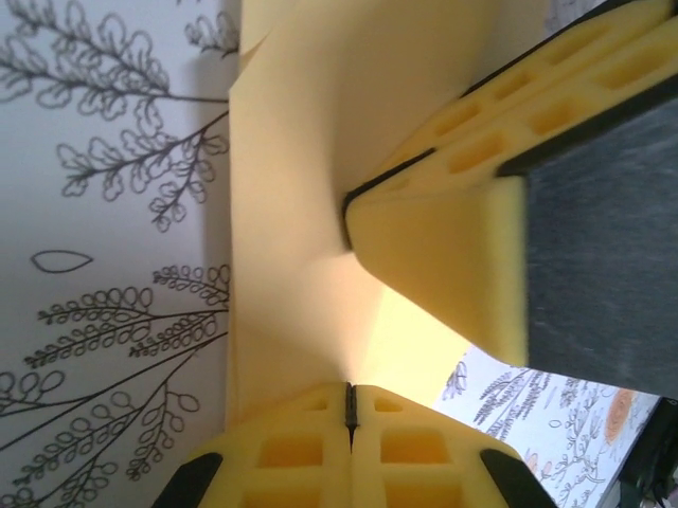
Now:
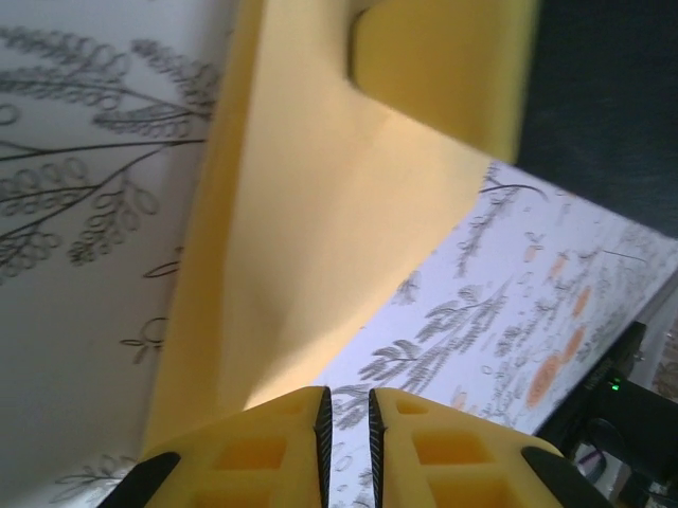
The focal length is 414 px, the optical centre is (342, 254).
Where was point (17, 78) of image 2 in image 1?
[59, 347]
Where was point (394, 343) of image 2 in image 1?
hidden
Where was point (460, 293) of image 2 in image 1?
hidden
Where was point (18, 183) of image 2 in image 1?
[73, 431]
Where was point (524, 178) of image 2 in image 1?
hidden
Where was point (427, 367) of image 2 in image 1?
hidden
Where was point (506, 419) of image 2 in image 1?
[587, 462]
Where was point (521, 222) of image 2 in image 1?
hidden
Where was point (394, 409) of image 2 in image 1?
on the gripper
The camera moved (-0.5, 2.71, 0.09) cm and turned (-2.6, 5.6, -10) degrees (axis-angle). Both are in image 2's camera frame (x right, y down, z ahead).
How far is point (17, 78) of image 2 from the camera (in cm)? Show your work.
Match in image 1: (59, 347)
Lens distortion: small
With the camera's turn undone = (59, 347) rotated by (2.6, -5.6, 10) degrees = (-14, 276)
Disparity in y = 276 − 78 = 198 px
Pixels from centre = 276 − 254 = 22 px
Depth = (focal length × move down − pixels from centre × move ahead) ÷ disparity = (414 × 2.71 − 22 × 0.09) ÷ 198 = (1121.94 − 1.98) ÷ 198 = 1119.96 ÷ 198 = 5.7 cm
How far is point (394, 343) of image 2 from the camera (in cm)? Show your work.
Match in image 1: hidden, so can't triangulate
Estimated depth ≈ 13.6 cm
